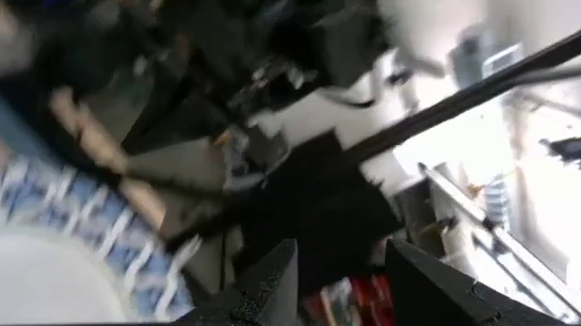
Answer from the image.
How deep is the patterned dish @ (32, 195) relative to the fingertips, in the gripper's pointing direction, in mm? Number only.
121

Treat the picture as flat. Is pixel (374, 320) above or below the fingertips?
below

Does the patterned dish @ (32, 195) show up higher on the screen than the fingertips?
yes

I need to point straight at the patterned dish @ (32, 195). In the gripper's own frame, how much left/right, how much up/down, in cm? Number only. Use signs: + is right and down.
-20.0, 2.4

